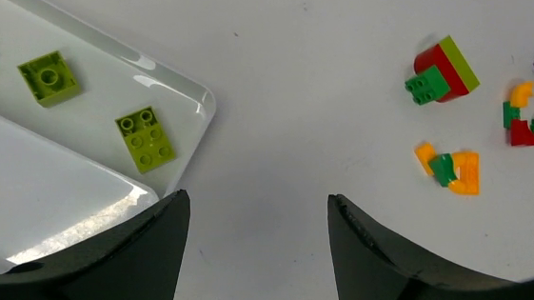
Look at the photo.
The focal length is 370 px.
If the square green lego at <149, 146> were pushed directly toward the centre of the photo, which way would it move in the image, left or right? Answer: right
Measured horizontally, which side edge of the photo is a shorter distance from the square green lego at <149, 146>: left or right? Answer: left
